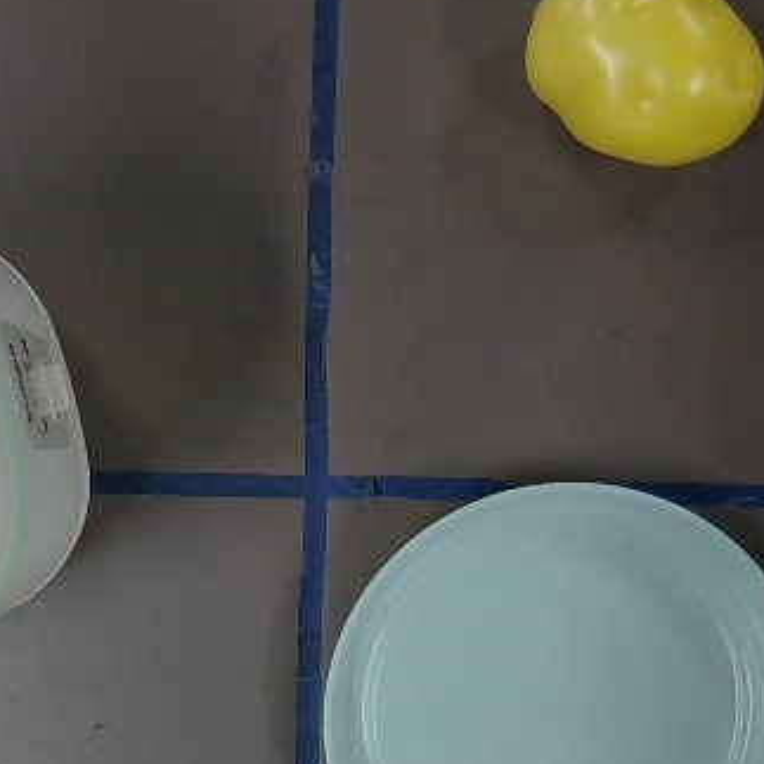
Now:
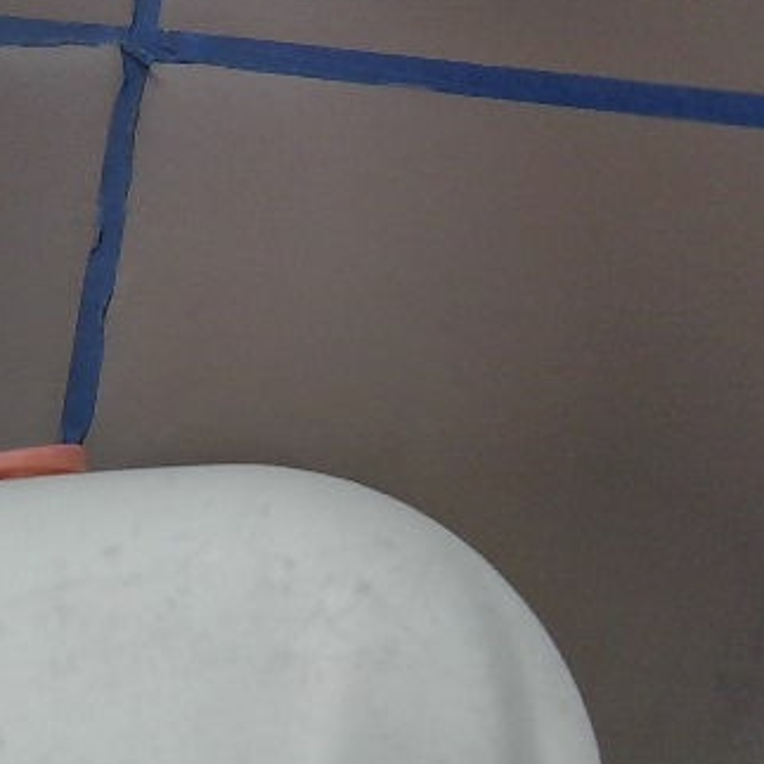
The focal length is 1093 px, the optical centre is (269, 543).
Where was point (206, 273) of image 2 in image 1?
out of view
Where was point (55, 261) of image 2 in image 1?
out of view
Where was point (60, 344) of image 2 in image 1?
out of view
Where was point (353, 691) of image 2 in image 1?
out of view
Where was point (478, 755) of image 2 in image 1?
out of view
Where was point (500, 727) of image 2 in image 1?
out of view
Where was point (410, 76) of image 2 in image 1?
out of view
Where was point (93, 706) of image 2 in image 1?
out of view
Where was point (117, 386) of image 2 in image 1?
out of view
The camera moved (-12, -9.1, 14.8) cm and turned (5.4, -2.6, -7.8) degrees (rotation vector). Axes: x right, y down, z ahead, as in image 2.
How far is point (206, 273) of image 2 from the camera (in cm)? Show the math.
Same point in image 1: out of view, so can't triangulate
Estimated depth ~ 34.5 cm
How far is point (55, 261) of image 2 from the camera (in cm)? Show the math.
Same point in image 1: out of view, so can't triangulate
Estimated depth ~ 35.1 cm
